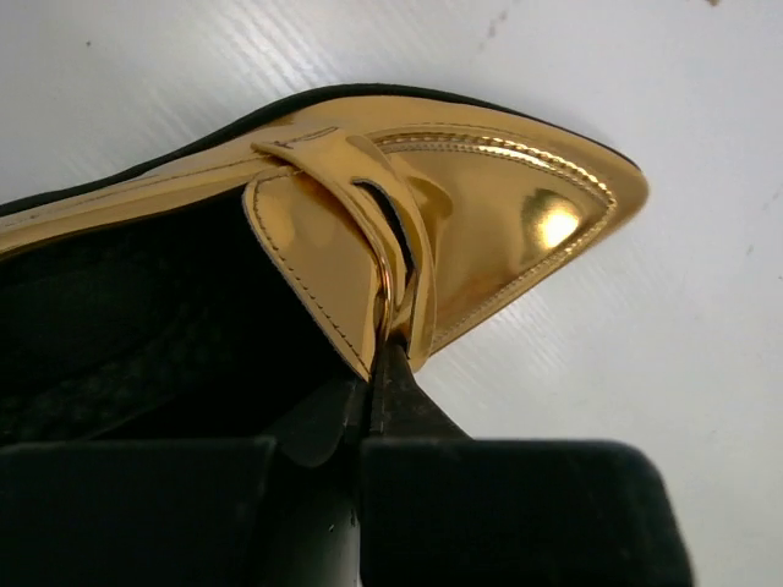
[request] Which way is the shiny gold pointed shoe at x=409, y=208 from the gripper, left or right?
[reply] From what I can see, right.
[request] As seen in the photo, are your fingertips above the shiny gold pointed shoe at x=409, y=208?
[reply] No.
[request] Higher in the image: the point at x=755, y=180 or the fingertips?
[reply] The point at x=755, y=180 is higher in the image.
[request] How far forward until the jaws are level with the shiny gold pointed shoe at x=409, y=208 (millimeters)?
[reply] 33 millimeters more.
